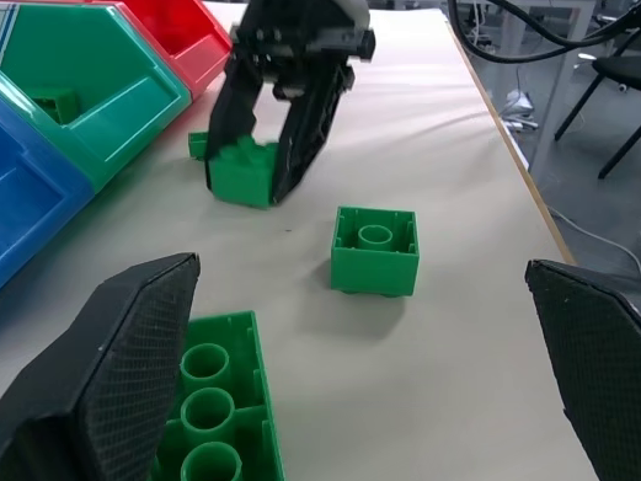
The estimated depth of the point at (x=231, y=369) from the camera is 134 mm.
The point at (x=231, y=369) lies at a distance from the point at (x=628, y=326) of about 98 mm.
Measured from the camera, the closer of the point at (x=198, y=187) and the point at (x=231, y=257) is the point at (x=231, y=257).
The image puts the point at (x=331, y=106) at a depth of 239 mm.
The point at (x=101, y=433) appears at a camera distance of 60 mm.
